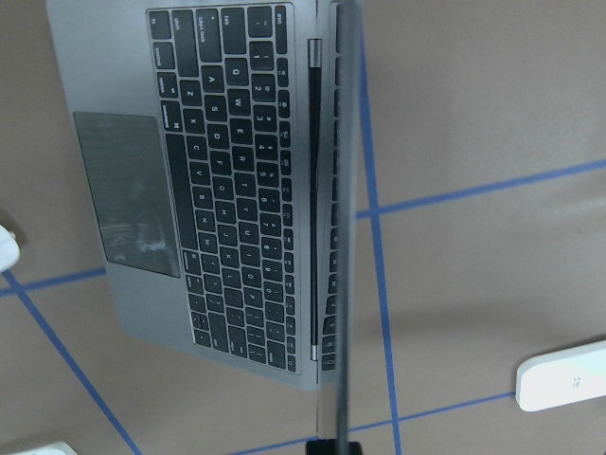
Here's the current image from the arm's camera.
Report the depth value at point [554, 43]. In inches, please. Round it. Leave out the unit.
16
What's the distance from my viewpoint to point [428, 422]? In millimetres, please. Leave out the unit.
700
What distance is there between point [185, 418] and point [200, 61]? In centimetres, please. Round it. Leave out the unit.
52
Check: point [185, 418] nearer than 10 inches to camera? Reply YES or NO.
NO.
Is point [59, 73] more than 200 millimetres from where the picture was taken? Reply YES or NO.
YES.
